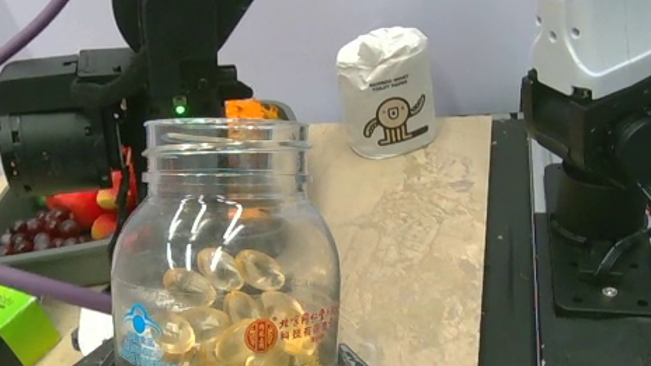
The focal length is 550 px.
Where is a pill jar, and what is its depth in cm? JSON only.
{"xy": [225, 275], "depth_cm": 10.2}
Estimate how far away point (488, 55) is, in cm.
66.5
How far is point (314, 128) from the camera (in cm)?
72.8
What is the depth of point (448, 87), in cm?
70.6
